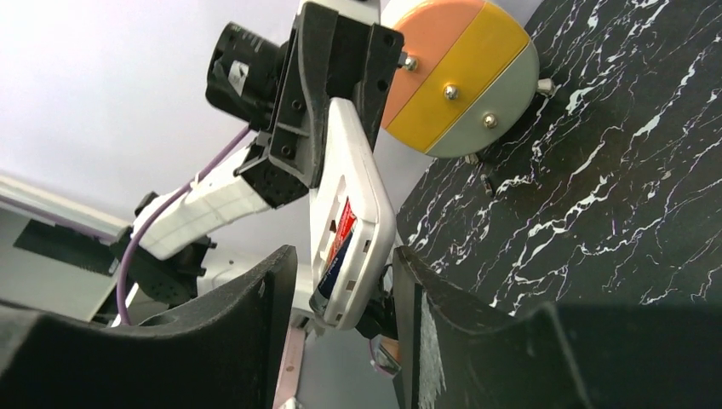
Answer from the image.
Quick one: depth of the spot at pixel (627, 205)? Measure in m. 0.371 metres.
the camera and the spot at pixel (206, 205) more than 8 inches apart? Yes.
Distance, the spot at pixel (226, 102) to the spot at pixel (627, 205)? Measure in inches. 15.7 inches.
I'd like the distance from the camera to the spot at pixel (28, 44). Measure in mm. 620 millimetres.
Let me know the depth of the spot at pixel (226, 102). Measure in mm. 319 millimetres.
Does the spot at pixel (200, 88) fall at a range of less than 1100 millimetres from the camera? Yes.
